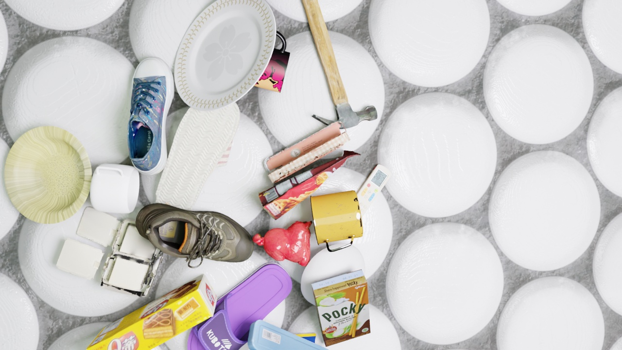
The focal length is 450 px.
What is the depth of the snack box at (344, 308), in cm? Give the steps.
Opposite edges: (337, 276), (351, 338)
Physical span parallel to the image plane ~ 12.9 cm
Apparent span = sqrt((351 - 337)**2 + (338 - 276)**2) = 64 px
Depth = focal length * physical span / apparent span = 450 * 12.9 / 64 = 90.7 cm
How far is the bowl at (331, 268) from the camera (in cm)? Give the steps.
Opposite edges: (301, 290), (359, 250)
Physical span parallel to the image plane ~ 14.4 cm
Apparent span = sqrt((359 - 301)**2 + (290 - 250)**2) = 70 px
Depth = focal length * physical span / apparent span = 450 * 14.4 / 70 = 92.6 cm
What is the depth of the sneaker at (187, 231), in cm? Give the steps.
Opposite edges: (135, 226), (253, 245)
Physical span parallel to the image plane ~ 22.6 cm
Apparent span = sqrt((253 - 135)**2 + (245 - 226)**2) = 120 px
Depth = focal length * physical span / apparent span = 450 * 22.6 / 120 = 84.8 cm
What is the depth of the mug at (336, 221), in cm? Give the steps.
Opposite edges: (333, 193), (340, 240)
Physical span parallel to the image plane ~ 9.6 cm
Apparent span = sqrt((340 - 333)**2 + (240 - 193)**2) = 48 px
Depth = focal length * physical span / apparent span = 450 * 9.6 / 48 = 90.0 cm
